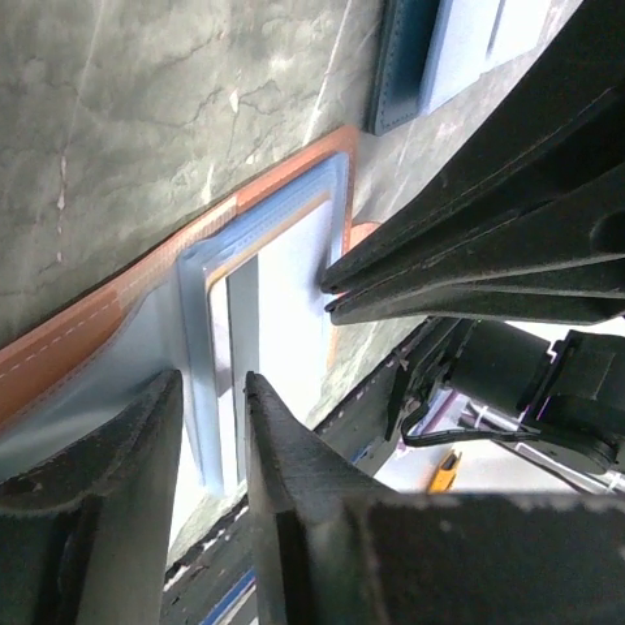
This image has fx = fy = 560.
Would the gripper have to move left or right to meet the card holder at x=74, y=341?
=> Left.
